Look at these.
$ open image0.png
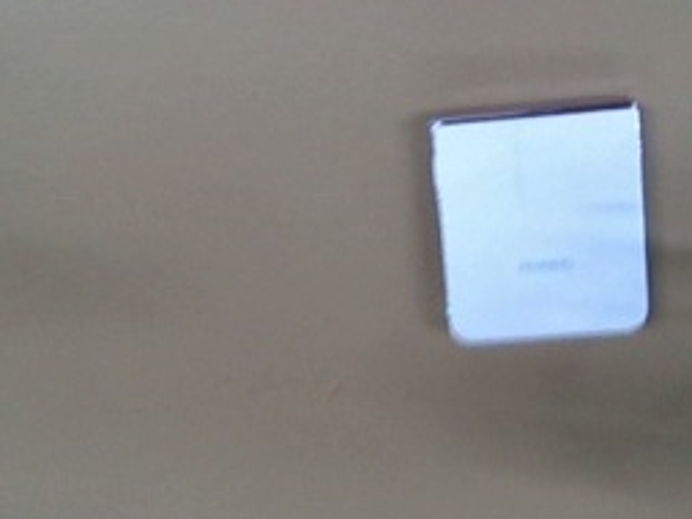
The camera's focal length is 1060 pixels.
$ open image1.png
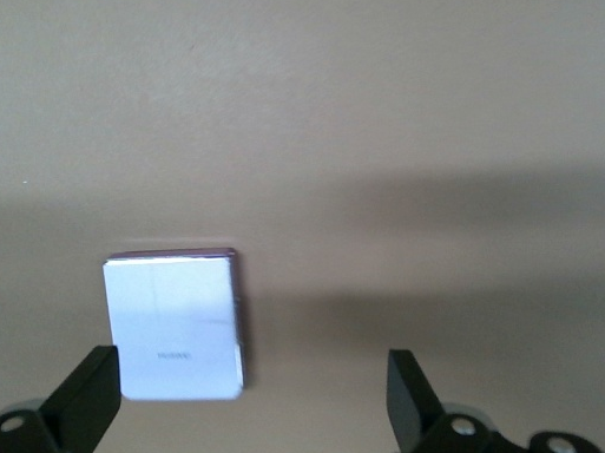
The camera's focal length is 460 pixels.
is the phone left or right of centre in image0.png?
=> right
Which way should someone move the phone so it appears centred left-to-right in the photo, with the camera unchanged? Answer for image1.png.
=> right
